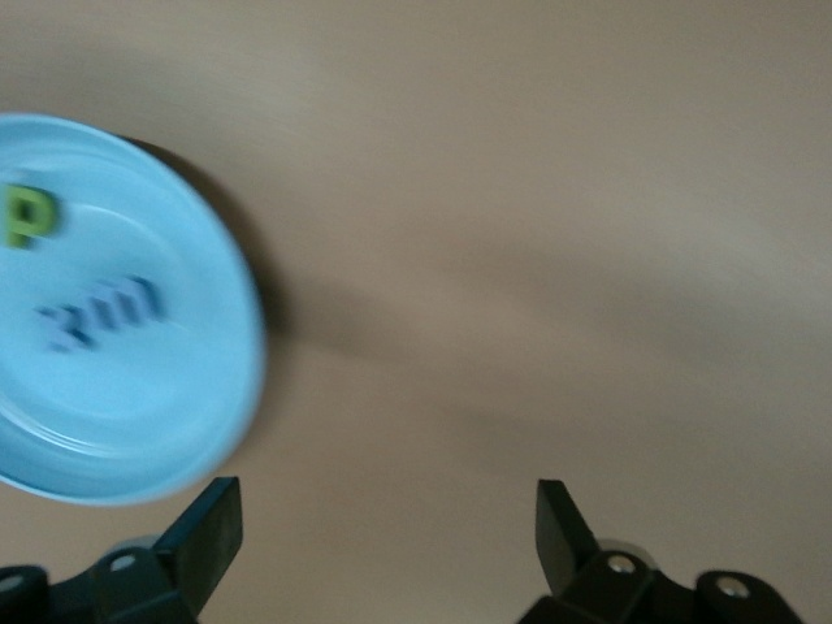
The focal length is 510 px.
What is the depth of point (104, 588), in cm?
9.6
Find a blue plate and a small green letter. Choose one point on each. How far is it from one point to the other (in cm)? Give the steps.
Blue plate: pixel (134, 354), depth ≈ 27.3 cm
Small green letter: pixel (30, 208), depth ≈ 25.2 cm
Gap in the image plane ≈ 8.6 cm
Depth gap = 27.3 - 25.2 = 2.1 cm
Total distance = √(gap in the image plane² + depth gap²) = √(8.6² + 2.1²) = 8.9 cm
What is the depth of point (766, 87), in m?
0.233
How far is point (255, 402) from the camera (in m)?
0.282
